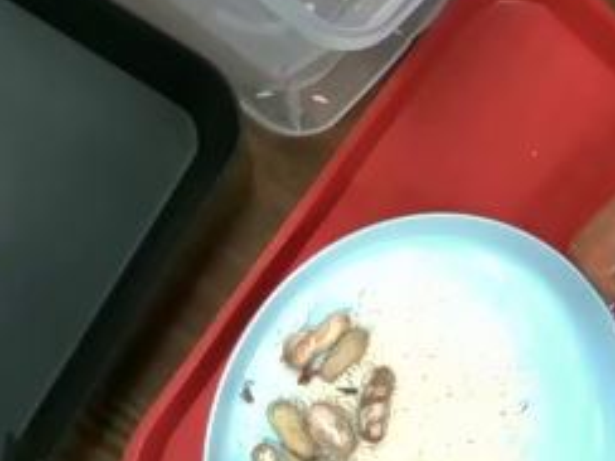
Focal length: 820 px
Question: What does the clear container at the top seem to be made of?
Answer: It seems to be made of clear plastic.

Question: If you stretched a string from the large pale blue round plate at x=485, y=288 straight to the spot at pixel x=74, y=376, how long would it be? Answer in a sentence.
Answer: The estimated distance from the spot at pixel x=74, y=376 to the large pale blue round plate at x=485, y=288 is 15.9 cm.

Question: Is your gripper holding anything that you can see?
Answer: No, I can't see a gripper holding or touching anything in this view.

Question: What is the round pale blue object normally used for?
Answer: Holding or serving food.

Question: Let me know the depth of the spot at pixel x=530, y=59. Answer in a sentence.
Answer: From where the picture was taken, the spot at pixel x=530, y=59 is about 35.7 cm away.

